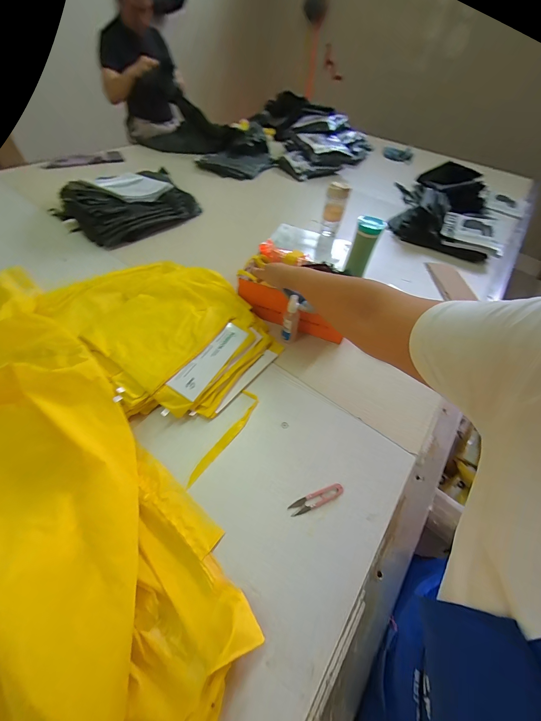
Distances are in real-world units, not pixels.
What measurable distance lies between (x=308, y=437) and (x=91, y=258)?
2.850 feet

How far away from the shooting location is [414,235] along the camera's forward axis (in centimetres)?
115.5

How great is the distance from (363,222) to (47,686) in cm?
109.4

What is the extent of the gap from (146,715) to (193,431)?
0.35 metres

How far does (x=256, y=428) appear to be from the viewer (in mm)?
542

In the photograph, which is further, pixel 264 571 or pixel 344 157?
pixel 344 157

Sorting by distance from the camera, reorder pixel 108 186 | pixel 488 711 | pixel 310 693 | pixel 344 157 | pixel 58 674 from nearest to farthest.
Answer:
1. pixel 488 711
2. pixel 58 674
3. pixel 310 693
4. pixel 108 186
5. pixel 344 157

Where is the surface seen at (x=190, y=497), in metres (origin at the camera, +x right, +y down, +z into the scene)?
(-0.138, 0.237, 0.454)

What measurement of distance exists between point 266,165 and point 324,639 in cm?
190.2

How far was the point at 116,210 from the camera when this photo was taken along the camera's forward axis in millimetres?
926

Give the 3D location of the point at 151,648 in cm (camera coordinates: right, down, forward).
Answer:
(-15.2, 36.9, 33.6)

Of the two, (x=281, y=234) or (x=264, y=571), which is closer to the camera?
(x=264, y=571)

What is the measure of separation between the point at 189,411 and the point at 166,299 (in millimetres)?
299

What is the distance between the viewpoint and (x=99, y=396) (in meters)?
0.49

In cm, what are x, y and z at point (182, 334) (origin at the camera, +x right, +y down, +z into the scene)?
(-20.0, -5.9, 59.7)

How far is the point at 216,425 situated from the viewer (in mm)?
540

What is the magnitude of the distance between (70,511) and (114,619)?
15.4 centimetres

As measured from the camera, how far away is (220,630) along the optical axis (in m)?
0.35

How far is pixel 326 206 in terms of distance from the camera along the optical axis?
103.2 cm

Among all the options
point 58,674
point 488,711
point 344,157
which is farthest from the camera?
point 344,157

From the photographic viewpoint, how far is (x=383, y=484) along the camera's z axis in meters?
0.49

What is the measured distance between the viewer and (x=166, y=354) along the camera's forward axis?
1.856ft

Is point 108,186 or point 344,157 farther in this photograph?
point 344,157
